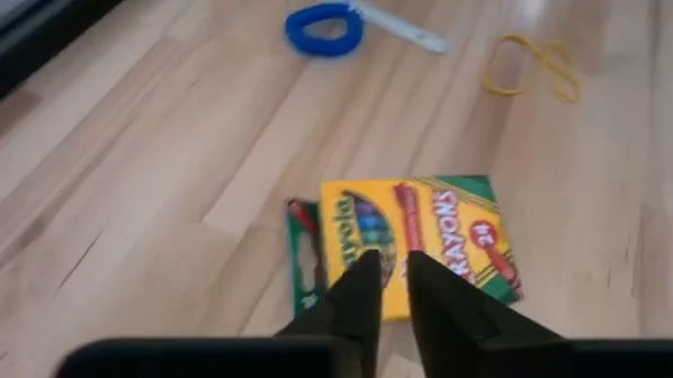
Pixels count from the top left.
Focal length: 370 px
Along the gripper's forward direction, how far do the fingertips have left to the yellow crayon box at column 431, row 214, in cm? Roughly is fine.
8 centimeters

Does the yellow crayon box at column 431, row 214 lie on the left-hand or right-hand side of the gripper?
right

